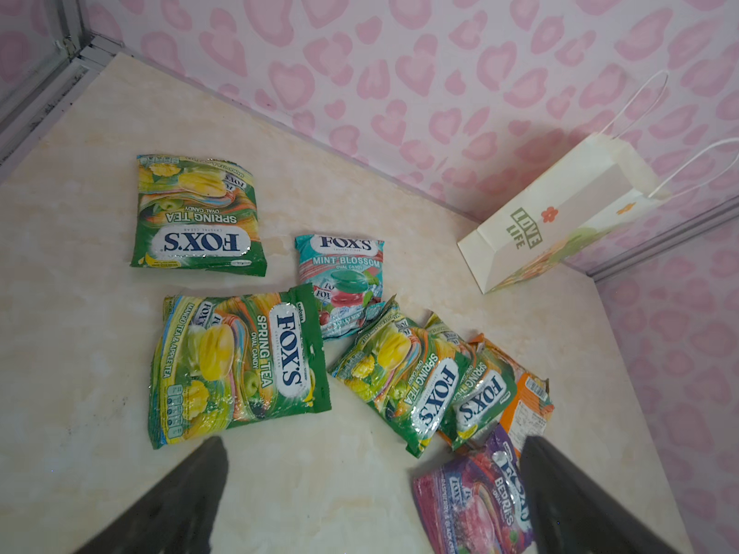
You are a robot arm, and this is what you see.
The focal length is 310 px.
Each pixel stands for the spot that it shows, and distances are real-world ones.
Operator: What's the straight distance from the spot at pixel 704,268 over to the spot at pixel 88,243?
Robot: Approximately 44.0 in.
Operator: Checking: how far is the spot at pixel 392,134 from the spot at pixel 534,448?
Robot: Approximately 22.3 in.
Operator: So how far away from us is the spot at pixel 88,243 in this picture?
Robot: Approximately 12.8 in.
